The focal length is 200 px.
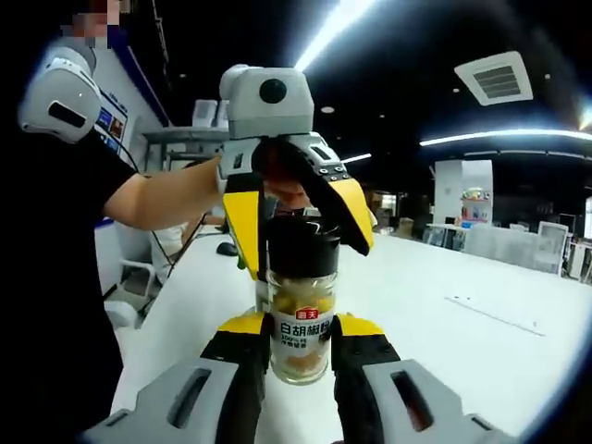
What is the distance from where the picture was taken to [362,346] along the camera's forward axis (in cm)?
7.0

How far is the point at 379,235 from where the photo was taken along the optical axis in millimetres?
1222

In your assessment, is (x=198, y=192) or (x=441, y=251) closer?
(x=198, y=192)

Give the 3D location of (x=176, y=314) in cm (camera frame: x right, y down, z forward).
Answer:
(-20.4, 15.2, 24.7)

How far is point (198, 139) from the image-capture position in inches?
87.23

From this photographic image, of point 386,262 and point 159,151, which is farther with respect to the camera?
point 159,151

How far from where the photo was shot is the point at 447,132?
106.33 inches

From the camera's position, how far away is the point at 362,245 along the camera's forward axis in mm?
98

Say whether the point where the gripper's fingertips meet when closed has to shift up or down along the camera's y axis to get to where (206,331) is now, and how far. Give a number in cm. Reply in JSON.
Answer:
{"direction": "down", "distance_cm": 10.2}

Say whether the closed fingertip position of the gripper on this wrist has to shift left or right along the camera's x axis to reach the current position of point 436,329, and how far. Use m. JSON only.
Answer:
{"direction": "right", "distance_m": 0.213}

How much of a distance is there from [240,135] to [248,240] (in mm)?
110

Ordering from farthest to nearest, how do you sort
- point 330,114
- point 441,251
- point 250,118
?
1. point 330,114
2. point 441,251
3. point 250,118

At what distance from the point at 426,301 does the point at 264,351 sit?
0.40 meters

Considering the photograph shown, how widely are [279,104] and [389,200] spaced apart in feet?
18.33

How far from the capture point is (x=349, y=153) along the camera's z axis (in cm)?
501.6

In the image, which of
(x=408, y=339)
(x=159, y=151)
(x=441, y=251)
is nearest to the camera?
(x=408, y=339)

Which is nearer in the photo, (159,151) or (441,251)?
(441,251)

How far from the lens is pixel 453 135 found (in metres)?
2.64

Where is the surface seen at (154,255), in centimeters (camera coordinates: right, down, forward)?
(-90.1, 20.3, 94.4)

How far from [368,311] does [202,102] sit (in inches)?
104.27

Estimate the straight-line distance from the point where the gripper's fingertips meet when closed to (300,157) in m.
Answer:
0.11

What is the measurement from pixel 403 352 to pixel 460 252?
835 millimetres

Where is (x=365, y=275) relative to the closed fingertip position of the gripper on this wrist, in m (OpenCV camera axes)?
(0.171, 0.090, 0.378)

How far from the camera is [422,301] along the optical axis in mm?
331

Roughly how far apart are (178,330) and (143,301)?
968 mm

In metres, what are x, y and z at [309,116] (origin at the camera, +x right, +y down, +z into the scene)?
(0.008, -0.094, 0.154)

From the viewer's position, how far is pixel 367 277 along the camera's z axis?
48.5 cm
